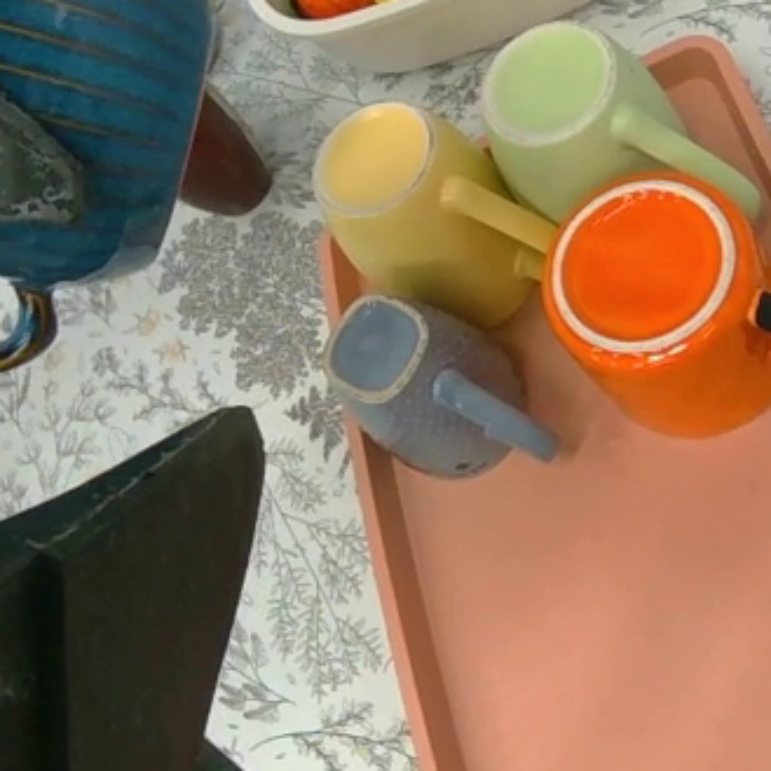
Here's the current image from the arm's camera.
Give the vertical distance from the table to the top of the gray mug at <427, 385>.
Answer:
10.6 centimetres
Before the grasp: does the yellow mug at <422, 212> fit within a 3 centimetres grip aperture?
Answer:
nope
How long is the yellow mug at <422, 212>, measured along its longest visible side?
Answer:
11.8 centimetres
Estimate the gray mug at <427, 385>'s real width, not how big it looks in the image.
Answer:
6.2 centimetres
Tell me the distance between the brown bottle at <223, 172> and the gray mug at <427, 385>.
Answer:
23.0 centimetres
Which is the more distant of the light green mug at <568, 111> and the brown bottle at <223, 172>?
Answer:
the brown bottle
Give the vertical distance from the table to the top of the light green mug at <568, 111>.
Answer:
12.0 centimetres
